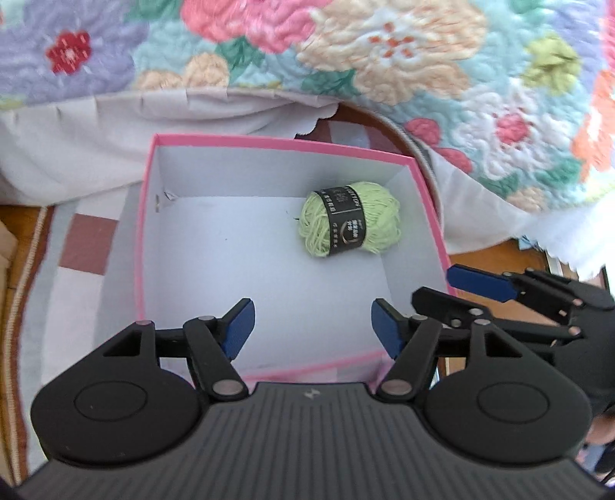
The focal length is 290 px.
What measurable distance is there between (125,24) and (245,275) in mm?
297

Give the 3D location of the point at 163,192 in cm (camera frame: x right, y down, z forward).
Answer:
(-16.4, -5.0, 29.0)

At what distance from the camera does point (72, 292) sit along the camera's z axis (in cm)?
22.8

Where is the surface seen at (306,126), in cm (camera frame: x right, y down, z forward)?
(-0.4, -14.2, 35.1)

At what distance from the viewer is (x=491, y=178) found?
0.306 metres

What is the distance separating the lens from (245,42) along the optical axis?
9.25 inches

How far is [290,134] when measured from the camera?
0.357 m

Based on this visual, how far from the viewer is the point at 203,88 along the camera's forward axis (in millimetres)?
267

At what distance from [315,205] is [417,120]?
15.1 centimetres

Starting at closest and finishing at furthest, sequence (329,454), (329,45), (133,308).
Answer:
(329,454) < (329,45) < (133,308)

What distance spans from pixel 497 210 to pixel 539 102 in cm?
18.0

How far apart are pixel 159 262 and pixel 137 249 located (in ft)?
0.324

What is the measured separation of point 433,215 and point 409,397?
0.279 metres

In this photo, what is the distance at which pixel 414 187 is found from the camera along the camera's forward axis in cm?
32.1

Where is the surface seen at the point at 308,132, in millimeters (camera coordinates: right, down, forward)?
(-2, -133, 352)

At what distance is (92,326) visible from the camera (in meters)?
0.225

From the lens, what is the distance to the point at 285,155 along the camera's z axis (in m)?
0.284

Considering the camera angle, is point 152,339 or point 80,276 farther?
point 80,276

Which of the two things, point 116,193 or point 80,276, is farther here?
point 116,193

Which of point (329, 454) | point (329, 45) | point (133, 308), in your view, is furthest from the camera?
point (133, 308)

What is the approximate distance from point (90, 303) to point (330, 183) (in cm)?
31.3

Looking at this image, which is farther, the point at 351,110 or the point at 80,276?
the point at 351,110

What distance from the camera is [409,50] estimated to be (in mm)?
201
